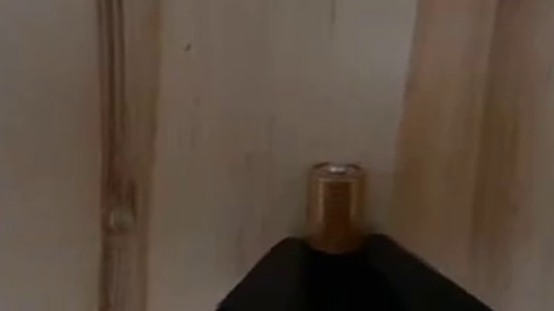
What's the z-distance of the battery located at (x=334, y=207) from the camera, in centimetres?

8.6

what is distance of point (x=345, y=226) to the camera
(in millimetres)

87

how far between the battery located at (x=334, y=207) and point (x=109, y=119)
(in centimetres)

3.5

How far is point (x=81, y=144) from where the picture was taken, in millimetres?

81

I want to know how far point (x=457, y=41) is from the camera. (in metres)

0.083

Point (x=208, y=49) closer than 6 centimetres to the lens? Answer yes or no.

No.

